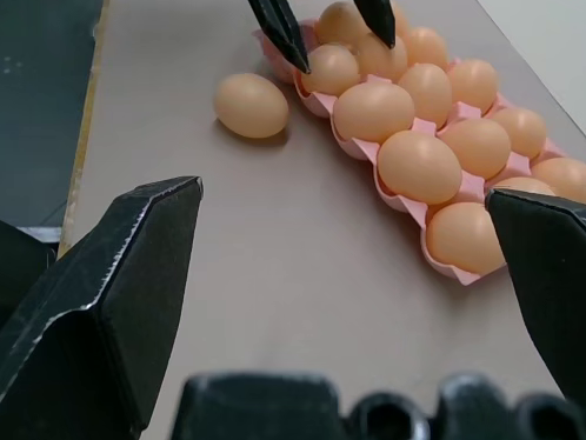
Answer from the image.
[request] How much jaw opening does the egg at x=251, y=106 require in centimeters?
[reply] 4.5 cm
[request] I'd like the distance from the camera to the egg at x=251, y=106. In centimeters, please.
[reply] 28.1 cm
